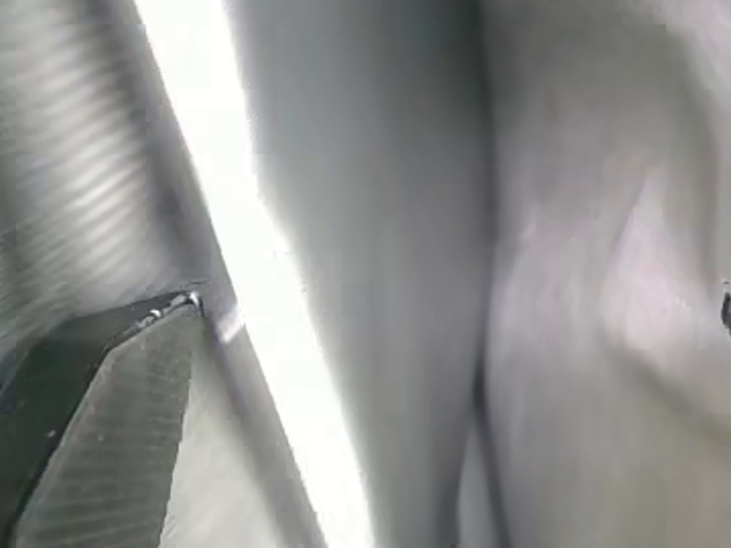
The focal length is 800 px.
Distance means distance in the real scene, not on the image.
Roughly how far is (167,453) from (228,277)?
27 millimetres

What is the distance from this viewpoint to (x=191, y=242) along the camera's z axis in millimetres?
105

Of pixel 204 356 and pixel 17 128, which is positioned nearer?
pixel 17 128

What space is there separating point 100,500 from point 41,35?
47 mm

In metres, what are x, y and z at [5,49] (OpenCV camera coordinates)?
(-0.035, -0.022, 0.079)

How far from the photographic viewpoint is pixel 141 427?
8.6cm

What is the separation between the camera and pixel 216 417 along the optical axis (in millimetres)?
120

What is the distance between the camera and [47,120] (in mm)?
84

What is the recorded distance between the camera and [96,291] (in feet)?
0.304

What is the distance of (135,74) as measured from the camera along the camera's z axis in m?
0.092

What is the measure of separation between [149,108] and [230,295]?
3.0cm

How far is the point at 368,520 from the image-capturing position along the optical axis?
19.1 centimetres

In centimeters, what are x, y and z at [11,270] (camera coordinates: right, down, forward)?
(-3.6, 0.0, 8.2)

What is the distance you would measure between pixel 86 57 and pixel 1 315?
0.094 ft

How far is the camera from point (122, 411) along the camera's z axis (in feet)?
0.265

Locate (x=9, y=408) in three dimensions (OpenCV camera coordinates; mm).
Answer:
(-31, 12, 72)

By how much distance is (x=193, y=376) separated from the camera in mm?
113

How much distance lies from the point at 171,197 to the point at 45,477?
0.044 m

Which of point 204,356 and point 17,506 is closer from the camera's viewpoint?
point 17,506
